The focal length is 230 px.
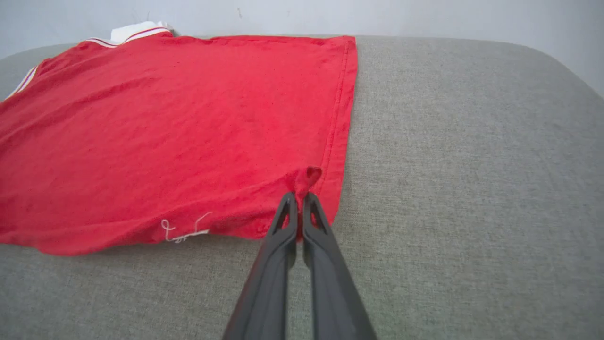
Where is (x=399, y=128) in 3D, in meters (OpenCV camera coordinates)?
(0.088, -0.036, 0.207)

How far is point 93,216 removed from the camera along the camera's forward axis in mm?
163

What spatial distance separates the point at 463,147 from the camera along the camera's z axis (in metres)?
0.19

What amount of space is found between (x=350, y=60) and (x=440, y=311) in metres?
0.26

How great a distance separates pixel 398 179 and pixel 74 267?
240 millimetres

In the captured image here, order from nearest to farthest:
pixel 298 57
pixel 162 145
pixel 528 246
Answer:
pixel 528 246
pixel 162 145
pixel 298 57

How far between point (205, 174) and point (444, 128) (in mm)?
207

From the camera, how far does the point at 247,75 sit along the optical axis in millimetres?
262

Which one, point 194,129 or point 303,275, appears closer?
point 303,275

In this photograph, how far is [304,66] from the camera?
11.04 inches

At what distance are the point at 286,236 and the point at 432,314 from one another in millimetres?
115

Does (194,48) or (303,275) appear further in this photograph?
(194,48)

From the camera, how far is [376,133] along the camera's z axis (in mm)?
205

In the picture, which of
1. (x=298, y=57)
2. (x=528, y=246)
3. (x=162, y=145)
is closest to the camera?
(x=528, y=246)

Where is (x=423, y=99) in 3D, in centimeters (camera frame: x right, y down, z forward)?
(12.3, -6.9, 23.4)

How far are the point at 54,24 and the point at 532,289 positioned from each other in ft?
3.37

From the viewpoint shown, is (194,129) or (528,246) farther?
(194,129)

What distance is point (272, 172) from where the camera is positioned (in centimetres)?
17.3

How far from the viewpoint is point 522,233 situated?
148mm

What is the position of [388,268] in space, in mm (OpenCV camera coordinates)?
(55, 62, 144)

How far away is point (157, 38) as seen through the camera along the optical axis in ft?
1.14

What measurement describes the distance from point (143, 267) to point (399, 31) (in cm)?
57.0

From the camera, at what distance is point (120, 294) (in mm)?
147
